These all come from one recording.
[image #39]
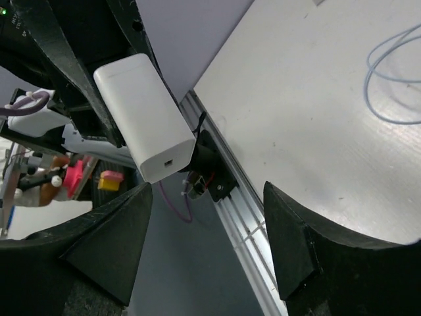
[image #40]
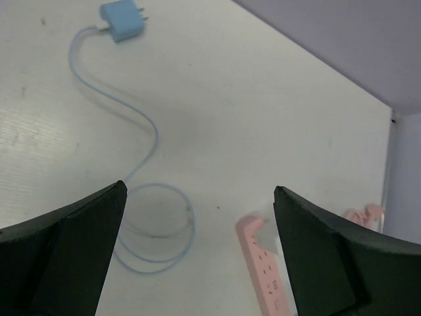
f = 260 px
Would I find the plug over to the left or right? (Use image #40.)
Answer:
left
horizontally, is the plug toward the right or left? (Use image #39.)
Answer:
left
